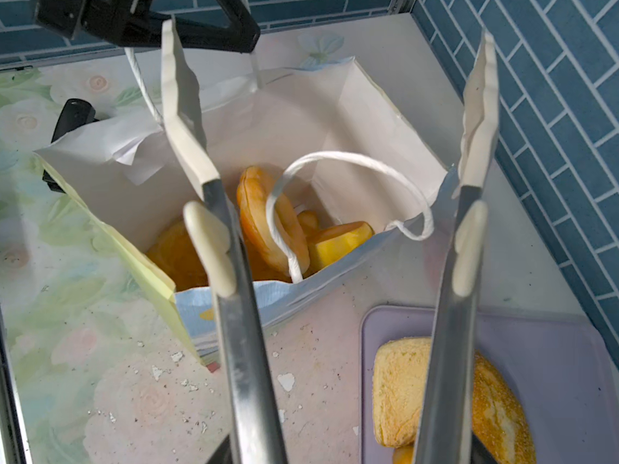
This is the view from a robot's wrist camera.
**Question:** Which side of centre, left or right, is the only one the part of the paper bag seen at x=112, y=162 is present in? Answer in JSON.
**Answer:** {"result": "left"}

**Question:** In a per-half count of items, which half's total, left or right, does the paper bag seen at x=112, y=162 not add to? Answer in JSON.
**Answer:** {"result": "right"}

